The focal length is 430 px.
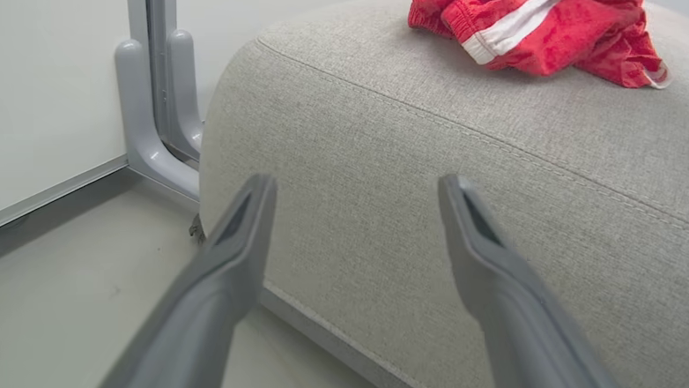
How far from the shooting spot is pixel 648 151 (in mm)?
254

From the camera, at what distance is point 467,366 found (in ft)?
1.06

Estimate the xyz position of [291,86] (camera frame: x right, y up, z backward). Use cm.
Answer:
(-4.1, 8.4, -33.7)

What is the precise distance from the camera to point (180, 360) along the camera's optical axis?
0.212ft

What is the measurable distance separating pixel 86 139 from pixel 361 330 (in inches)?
17.19

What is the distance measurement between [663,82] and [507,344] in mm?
357

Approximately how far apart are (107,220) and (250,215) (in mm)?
631

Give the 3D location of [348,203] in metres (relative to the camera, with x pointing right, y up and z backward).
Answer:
(0.004, -0.007, -0.325)

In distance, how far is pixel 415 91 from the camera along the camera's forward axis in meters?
0.30

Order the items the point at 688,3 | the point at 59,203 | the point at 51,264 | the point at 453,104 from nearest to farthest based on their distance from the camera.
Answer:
1. the point at 453,104
2. the point at 51,264
3. the point at 59,203
4. the point at 688,3

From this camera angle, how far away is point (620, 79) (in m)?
0.30

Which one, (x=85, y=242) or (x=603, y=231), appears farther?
(x=85, y=242)

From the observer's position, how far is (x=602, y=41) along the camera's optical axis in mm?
320

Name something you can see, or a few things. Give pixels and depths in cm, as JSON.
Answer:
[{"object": "clothing", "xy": [549, 18], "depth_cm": 29.1}]

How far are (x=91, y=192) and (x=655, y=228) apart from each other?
28.04 inches

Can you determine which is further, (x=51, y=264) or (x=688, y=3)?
(x=688, y=3)

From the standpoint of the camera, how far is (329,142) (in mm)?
320

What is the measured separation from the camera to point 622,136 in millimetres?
262
